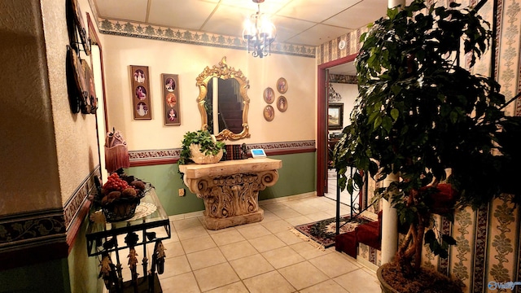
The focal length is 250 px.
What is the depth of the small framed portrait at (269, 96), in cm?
423.8
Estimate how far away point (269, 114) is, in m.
4.266
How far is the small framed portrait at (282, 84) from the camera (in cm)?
432.8
